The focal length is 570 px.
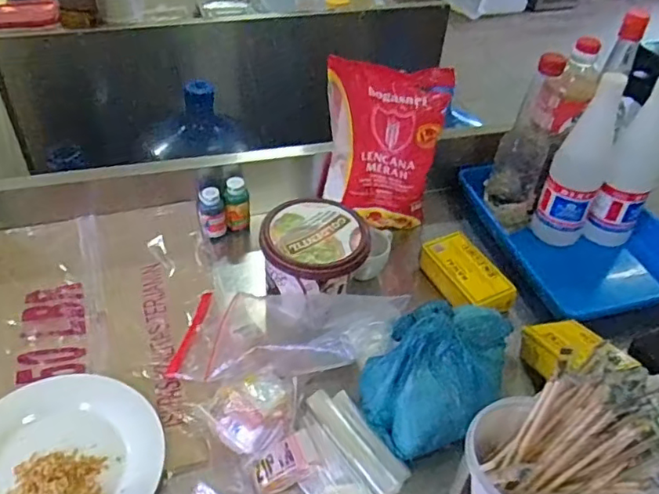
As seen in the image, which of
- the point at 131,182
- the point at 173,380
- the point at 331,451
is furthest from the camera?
the point at 131,182

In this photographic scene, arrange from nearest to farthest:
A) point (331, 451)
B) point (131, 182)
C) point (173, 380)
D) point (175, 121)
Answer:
point (331, 451) < point (173, 380) < point (131, 182) < point (175, 121)

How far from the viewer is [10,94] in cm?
114.9

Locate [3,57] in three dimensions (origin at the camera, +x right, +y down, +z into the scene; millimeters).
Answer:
(-633, -368, 1100)

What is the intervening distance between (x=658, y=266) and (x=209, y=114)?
2.636 ft

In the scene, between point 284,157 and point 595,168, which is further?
point 284,157

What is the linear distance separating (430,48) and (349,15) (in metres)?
0.196

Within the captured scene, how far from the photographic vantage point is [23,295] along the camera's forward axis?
70.4 cm

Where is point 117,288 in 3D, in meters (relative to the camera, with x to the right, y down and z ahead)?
(-0.273, 0.054, 0.735)

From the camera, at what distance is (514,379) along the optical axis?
652mm

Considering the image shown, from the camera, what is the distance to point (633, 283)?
0.835 m

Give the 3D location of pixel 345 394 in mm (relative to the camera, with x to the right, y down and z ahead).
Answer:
(17, 162, 625)

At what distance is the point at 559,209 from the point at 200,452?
0.568 metres

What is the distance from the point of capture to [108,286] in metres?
0.735

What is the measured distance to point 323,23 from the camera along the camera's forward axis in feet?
4.234

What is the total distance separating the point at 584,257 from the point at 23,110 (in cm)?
112.3

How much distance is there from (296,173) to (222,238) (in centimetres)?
40.2

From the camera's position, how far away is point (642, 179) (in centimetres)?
76.2

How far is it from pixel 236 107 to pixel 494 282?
36.45 inches

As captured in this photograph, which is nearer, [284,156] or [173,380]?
[173,380]

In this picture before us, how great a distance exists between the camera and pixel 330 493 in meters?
0.538

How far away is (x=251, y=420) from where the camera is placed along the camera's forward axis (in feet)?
1.809

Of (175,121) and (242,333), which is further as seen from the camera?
(175,121)
